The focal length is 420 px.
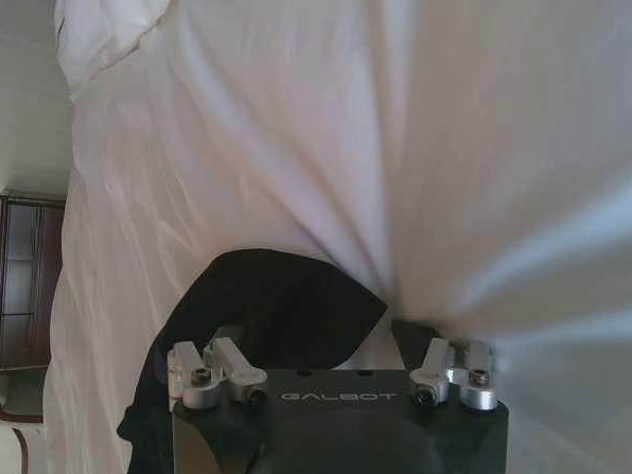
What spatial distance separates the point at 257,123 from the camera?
24.4 centimetres

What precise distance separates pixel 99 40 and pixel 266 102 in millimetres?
695

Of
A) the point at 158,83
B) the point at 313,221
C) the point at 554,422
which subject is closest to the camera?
the point at 554,422

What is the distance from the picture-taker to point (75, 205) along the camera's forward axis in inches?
40.06

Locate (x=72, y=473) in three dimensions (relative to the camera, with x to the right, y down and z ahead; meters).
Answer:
(-0.468, 0.455, 0.779)

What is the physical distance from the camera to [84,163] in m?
0.760

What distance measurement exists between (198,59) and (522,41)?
25.3 cm

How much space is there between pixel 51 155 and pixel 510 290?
3.447 m

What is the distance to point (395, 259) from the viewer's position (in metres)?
0.160

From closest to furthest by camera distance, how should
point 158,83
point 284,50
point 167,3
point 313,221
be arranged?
point 313,221 → point 284,50 → point 158,83 → point 167,3

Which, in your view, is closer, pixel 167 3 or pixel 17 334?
pixel 167 3

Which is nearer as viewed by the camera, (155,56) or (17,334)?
(155,56)

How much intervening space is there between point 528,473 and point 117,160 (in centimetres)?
58.1

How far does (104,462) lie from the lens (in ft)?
1.709

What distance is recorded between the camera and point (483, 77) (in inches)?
5.16

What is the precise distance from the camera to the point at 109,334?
0.536 m

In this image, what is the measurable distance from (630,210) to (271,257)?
6.23 inches

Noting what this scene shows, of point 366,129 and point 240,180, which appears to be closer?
point 366,129

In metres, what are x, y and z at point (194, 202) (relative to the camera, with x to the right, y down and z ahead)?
(-0.090, -0.026, 0.305)

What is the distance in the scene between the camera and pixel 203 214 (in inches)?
11.58

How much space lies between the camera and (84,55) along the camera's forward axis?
2.883ft

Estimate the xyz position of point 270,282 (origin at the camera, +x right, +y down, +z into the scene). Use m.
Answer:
(-0.024, 0.024, 0.219)

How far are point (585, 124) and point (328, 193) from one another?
10.5 cm
